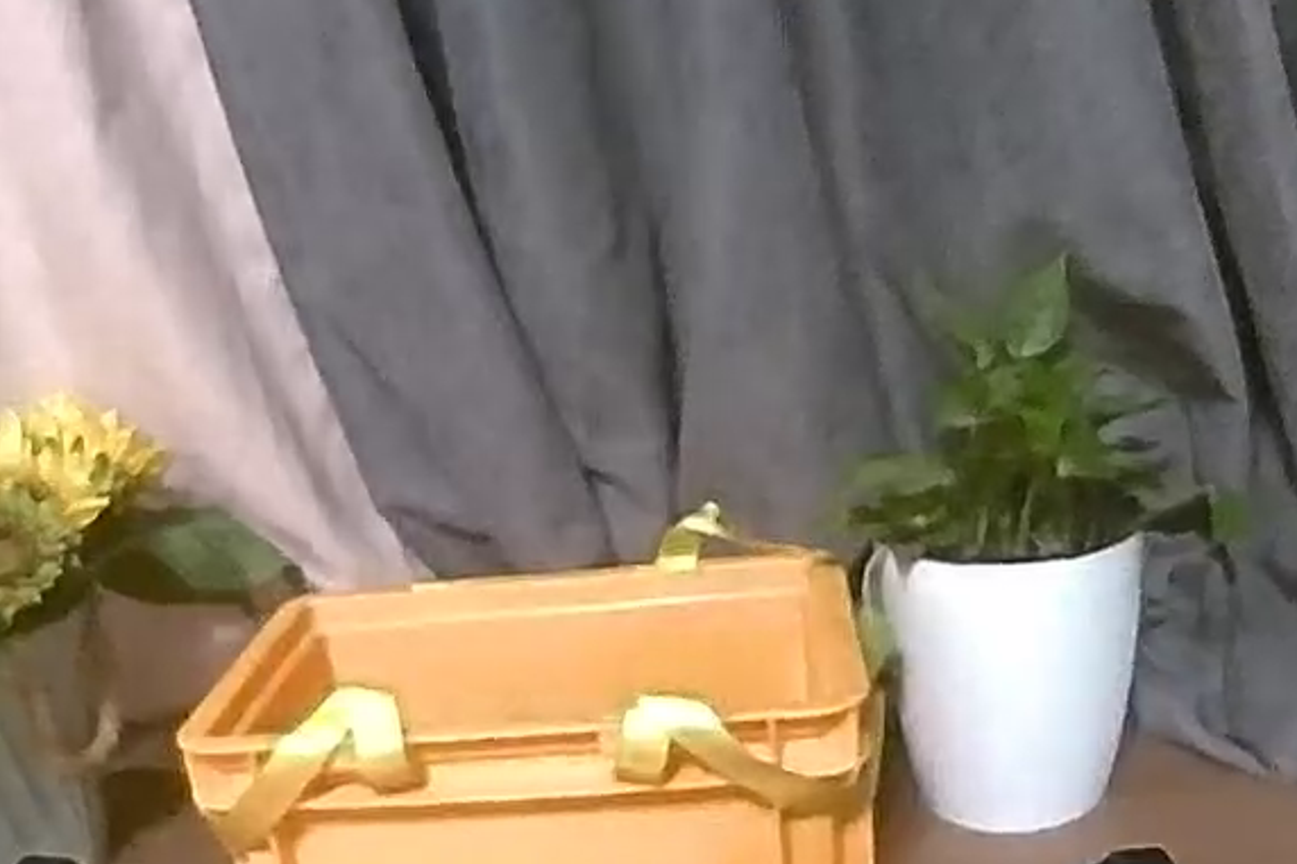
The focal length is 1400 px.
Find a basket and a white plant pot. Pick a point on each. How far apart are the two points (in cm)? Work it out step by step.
Basket: at (611, 778), depth ≈ 54.9 cm
White plant pot: at (1014, 656), depth ≈ 63.9 cm
Gap in the image plane ≈ 19.6 cm
Depth gap = 63.9 − 54.9 = 9.0 cm
Distance = √(gap in the image plane² + depth gap²) = √(19.6² + 9.0²) = 21.6 cm
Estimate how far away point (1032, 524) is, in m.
0.67
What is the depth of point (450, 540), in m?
0.91
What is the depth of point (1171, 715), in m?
0.74
